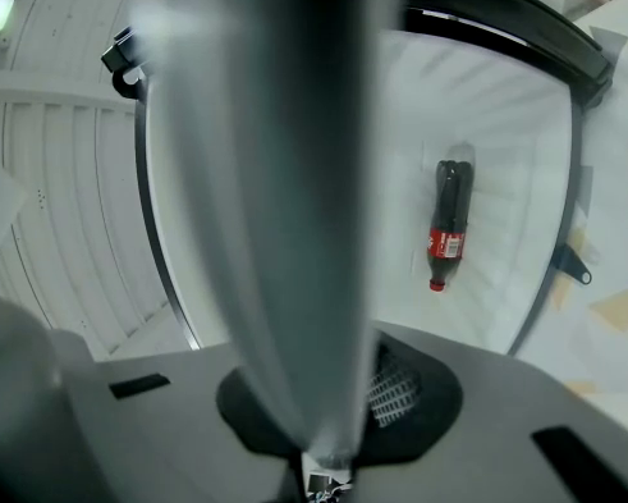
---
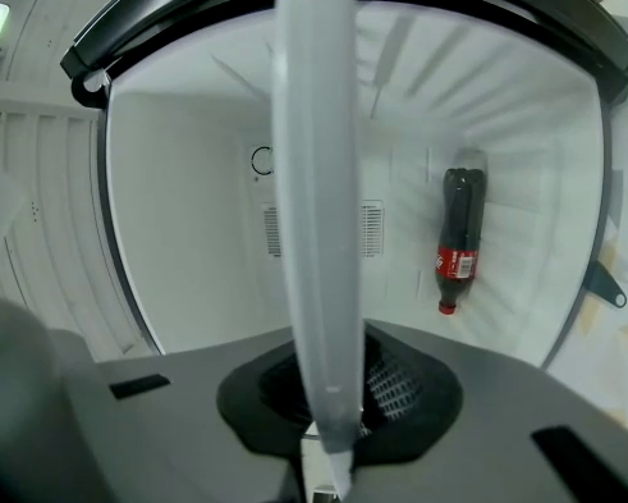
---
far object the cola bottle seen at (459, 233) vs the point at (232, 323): The point at (232, 323)
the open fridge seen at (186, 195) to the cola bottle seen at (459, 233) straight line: 35.8 cm
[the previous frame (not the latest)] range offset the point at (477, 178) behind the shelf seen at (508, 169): 6.4 cm
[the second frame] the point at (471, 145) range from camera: 20.2 cm
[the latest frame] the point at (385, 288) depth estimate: 33.4 cm
